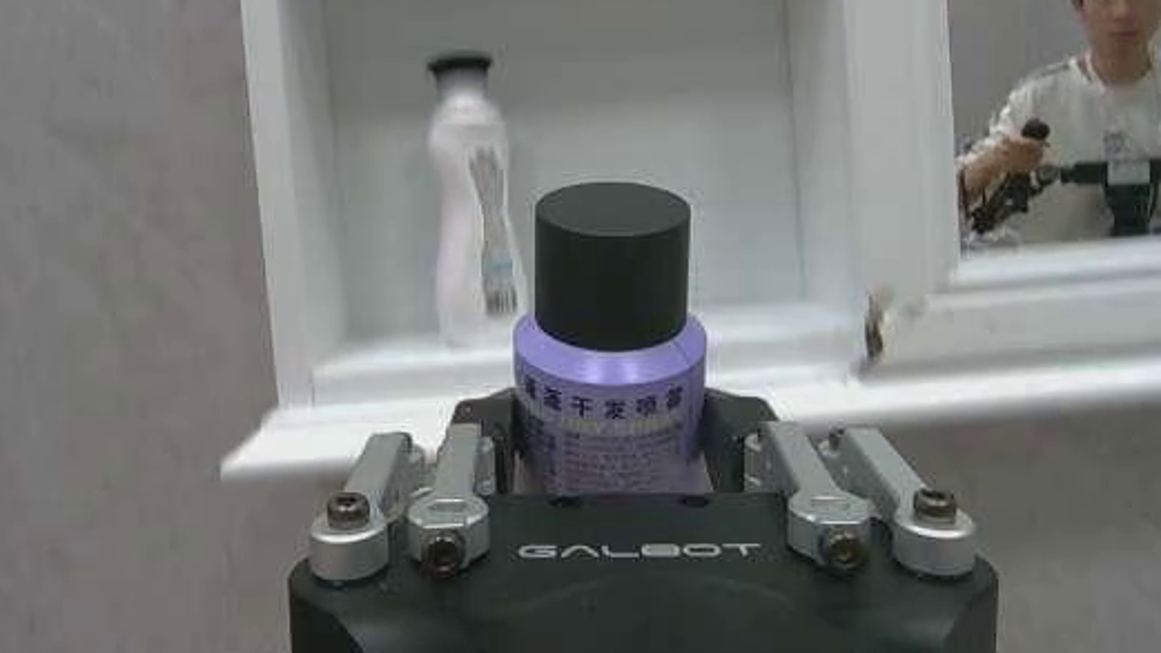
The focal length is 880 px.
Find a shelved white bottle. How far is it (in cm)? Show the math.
Location: (469, 203)
Endpoints: (465, 53), (480, 325)
Apparent size = √((480 − 465)² + (325 − 53)²) = 272 px
Physical size ≈ 13.4 cm
Depth = focal length × physical size / apparent size = 880 × 13.4 / 272 = 43.4 cm
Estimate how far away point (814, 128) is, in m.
0.455
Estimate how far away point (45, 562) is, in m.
0.504
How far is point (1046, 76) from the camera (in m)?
0.441
